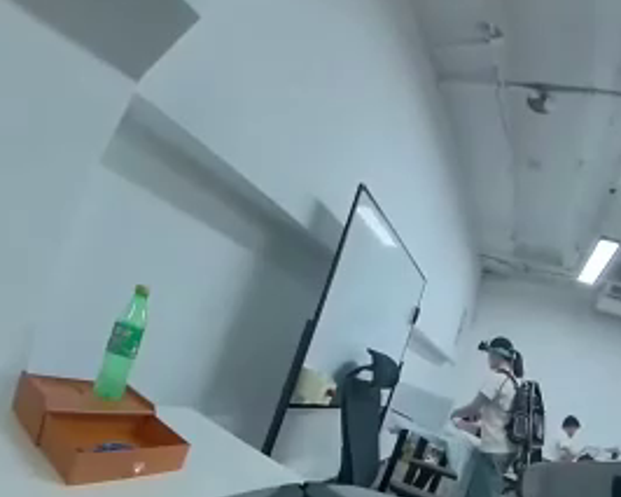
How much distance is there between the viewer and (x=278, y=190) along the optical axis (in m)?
1.221

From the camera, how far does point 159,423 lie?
23.95 inches

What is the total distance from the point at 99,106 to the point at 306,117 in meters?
0.782

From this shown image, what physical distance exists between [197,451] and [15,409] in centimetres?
38.7

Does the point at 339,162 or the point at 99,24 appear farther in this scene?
the point at 339,162

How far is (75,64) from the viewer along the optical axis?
24.04 inches

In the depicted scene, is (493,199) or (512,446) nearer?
(512,446)

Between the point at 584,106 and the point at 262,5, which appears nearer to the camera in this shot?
the point at 262,5

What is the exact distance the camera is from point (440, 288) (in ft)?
10.735

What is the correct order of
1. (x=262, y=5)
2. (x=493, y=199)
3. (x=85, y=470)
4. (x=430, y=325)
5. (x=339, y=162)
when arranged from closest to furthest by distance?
(x=85, y=470) → (x=262, y=5) → (x=339, y=162) → (x=430, y=325) → (x=493, y=199)

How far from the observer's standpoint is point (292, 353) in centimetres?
167.3

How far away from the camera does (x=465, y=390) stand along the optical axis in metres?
4.711

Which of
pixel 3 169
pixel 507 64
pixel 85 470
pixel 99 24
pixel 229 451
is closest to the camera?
pixel 85 470

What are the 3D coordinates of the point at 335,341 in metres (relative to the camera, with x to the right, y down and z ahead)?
(0.102, 0.376, 1.389)

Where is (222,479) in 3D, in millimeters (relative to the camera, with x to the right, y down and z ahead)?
(-170, 444, 575)

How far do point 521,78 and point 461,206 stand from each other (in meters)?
1.565

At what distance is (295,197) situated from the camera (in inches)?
51.12

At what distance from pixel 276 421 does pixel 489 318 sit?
4843mm

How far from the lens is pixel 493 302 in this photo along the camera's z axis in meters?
5.093

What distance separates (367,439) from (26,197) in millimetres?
1508

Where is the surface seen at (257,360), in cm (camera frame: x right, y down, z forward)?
(-23.0, 48.7, 146.9)

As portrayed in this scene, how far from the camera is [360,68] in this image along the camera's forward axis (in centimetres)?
157.9

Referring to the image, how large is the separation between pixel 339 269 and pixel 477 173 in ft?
8.955
